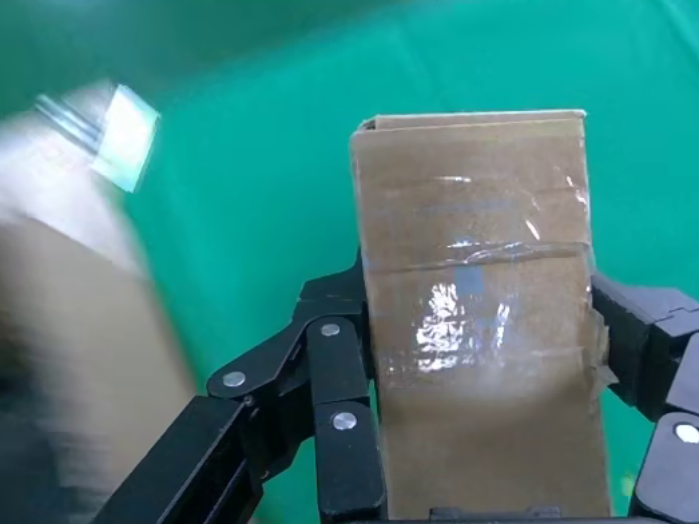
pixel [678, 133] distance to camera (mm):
518
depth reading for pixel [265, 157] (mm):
497
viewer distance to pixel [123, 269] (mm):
460
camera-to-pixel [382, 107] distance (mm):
508
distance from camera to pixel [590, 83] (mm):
522
